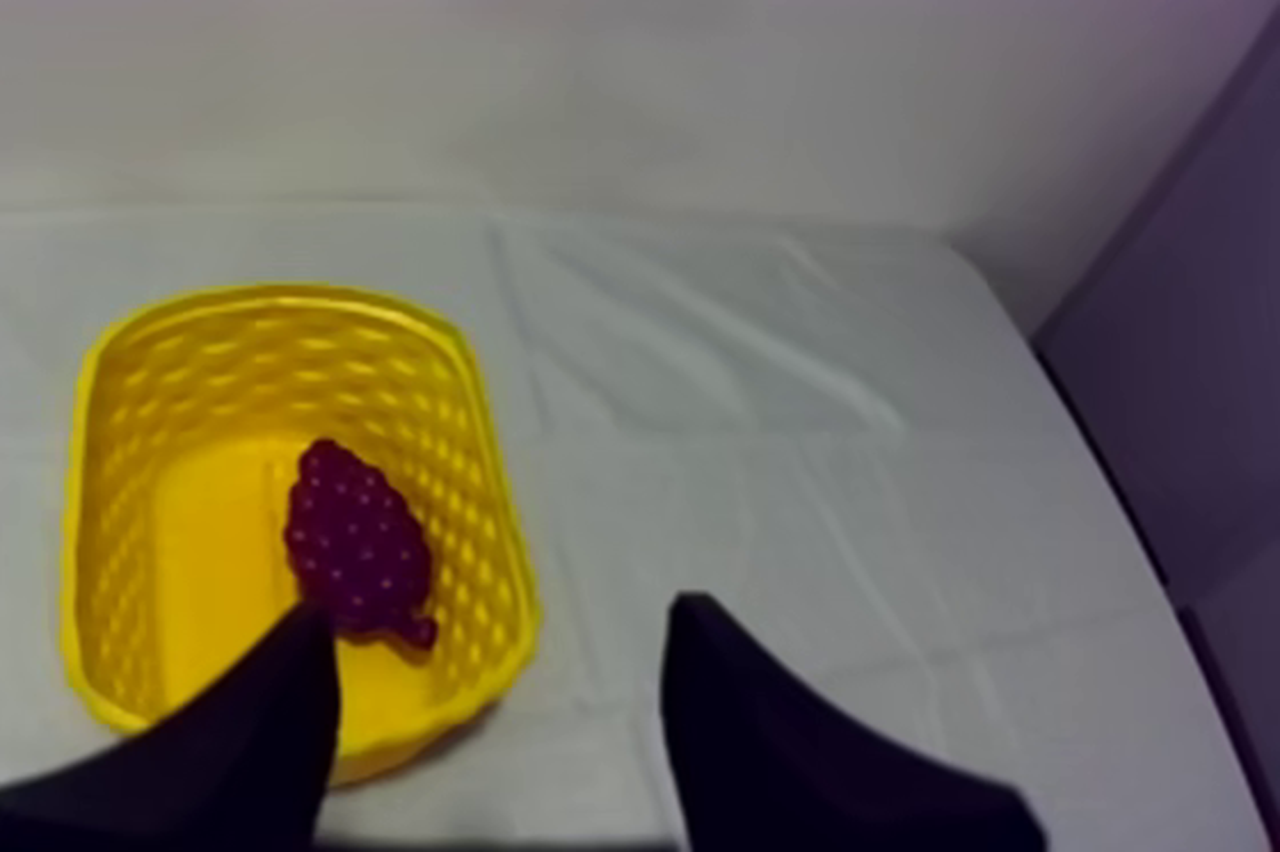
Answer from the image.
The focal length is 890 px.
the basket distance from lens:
40.7 cm
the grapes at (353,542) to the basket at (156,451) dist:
11.4 cm
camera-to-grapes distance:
38.7 cm
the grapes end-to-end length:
9.4 cm
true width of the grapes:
6.3 cm
